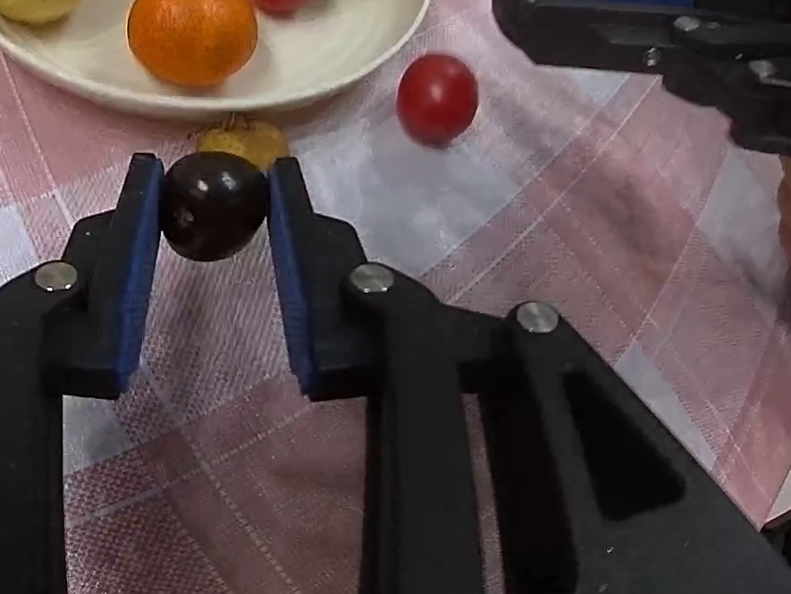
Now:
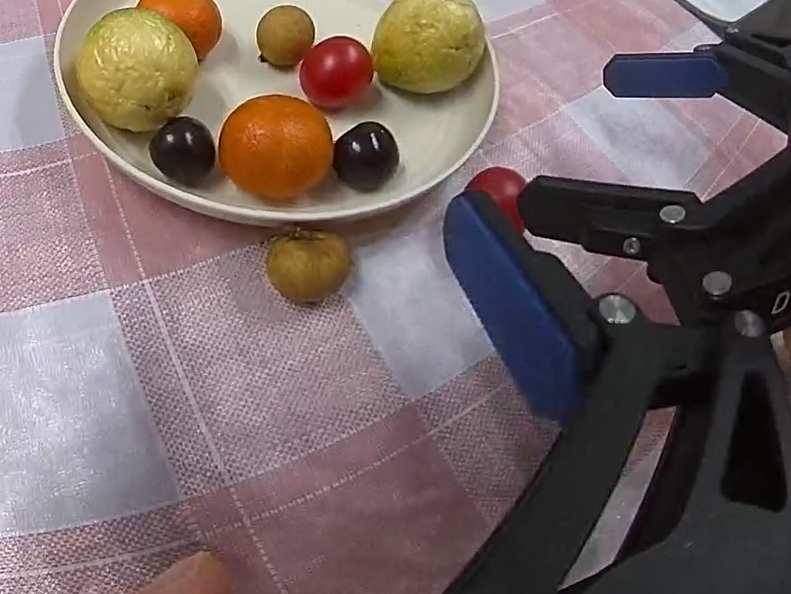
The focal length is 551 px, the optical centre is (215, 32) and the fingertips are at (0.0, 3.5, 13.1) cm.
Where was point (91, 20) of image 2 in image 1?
out of view
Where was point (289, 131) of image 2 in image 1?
[208, 8]
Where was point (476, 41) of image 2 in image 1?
out of view
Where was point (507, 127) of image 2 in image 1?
[440, 13]
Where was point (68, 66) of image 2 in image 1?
out of view
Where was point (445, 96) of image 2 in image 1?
out of view
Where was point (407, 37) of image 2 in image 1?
out of view
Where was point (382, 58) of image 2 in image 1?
out of view
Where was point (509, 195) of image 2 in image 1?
[452, 75]
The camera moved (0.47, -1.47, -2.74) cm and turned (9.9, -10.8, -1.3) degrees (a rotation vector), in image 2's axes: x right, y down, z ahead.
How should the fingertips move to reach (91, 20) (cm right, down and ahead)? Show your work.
Match in image 1: out of view, so can't triangulate
Depth ≈ 30.7 cm
Right of the camera = (x - centre x) · depth / focal length = (91 - 215) · 30.7 / 551 = -6.9 cm
Down from the camera = (y - centre y) · depth / focal length = (20 - 32) · 30.7 / 551 = -0.7 cm
Offset = (right, down, depth) - fingertips = (-6.9, -0.7, 30.7) - (0.0, 3.5, 13.1) = (-6.9, -4.2, 17.6) cm
Is that point where the fingertips would close? no
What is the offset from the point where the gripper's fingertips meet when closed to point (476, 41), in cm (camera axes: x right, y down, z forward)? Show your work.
Match in image 1: out of view, so can't triangulate
Depth ≈ 25.5 cm
Right of the camera ≈ 13.2 cm
Down from the camera ≈ 0.5 cm
Offset = (right, down, depth) - fingertips = (13.2, 0.5, 25.5) - (0.0, 3.5, 13.1) = (13.2, -3.0, 12.4) cm
Is that point where the fingertips would close? no
